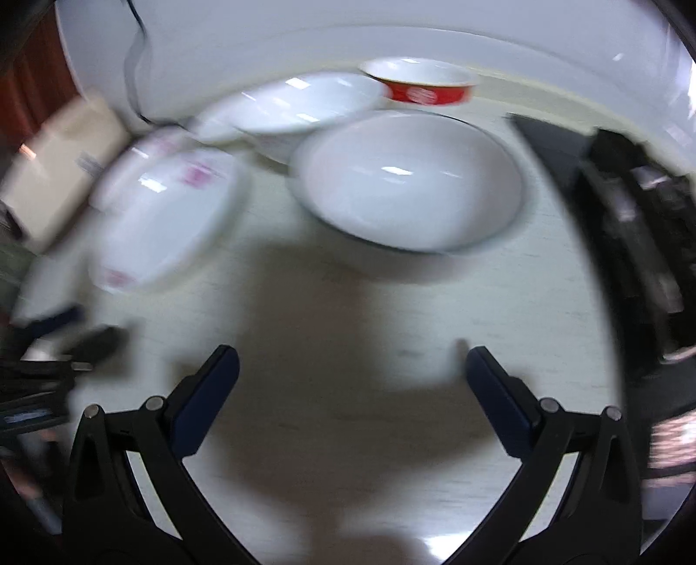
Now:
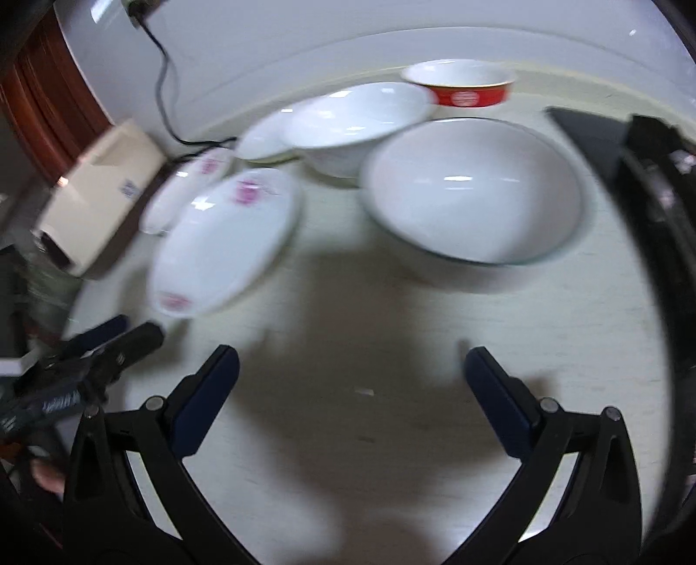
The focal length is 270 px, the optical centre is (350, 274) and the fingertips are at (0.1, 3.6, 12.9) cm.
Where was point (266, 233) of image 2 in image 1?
[207, 215]
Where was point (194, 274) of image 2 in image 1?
[136, 252]
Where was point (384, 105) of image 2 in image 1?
[341, 97]
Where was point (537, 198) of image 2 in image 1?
[479, 195]
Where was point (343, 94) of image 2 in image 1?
[301, 83]
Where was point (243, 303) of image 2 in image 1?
[182, 283]
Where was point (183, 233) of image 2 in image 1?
[130, 210]
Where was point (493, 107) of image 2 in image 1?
[450, 107]
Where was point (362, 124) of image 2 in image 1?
[313, 113]
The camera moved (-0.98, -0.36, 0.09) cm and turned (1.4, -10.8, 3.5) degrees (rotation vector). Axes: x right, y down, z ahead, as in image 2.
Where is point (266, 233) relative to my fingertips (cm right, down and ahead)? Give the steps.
Same point in image 1: (207, 215)
Lens distortion: too large to triangulate
Depth by eye ≈ 20.0 cm
Right of the camera ≈ -6.5 cm
Down from the camera ≈ -3.1 cm
Offset = (right, down, depth) - fingertips = (-6.5, -3.1, 20.0) - (0.1, 3.6, 12.9) = (-6.6, -6.7, 7.1) cm
Is that point where the fingertips would close? no
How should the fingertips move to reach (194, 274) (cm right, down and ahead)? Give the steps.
Same point in image 1: (136, 252)
Lens distortion: too large to triangulate
Depth by eye ≈ 20.4 cm
Right of the camera ≈ -13.5 cm
Down from the camera ≈ 0.0 cm
Offset = (right, down, depth) - fingertips = (-13.5, 0.0, 20.4) - (0.1, 3.6, 12.9) = (-13.6, -3.6, 7.5) cm
Is that point where the fingertips would close? no
